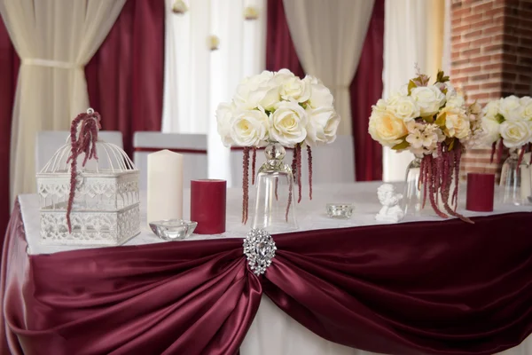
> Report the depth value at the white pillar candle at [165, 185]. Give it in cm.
170.4cm
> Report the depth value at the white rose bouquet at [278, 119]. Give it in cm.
167.9cm
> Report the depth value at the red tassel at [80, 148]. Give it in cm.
153.8cm
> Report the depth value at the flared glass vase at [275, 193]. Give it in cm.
177.7cm
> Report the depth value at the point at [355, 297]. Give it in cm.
174.3cm
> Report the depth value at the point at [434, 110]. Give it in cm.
191.7cm
